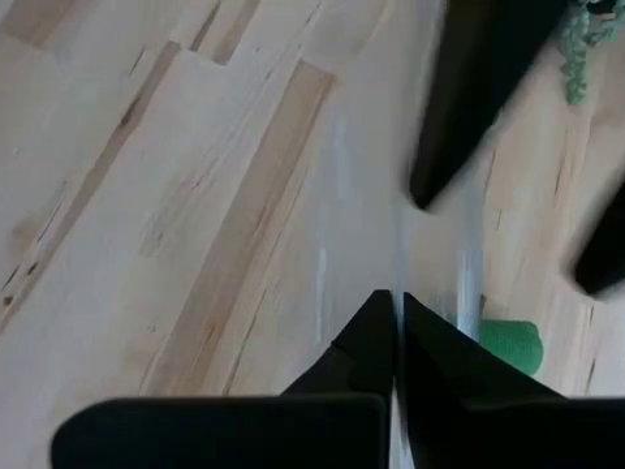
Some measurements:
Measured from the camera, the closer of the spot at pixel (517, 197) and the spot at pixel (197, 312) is the spot at pixel (197, 312).
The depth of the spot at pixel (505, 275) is 0.326 m.
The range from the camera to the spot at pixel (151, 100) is 0.297 m.
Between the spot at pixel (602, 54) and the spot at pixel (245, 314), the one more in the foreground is the spot at pixel (245, 314).
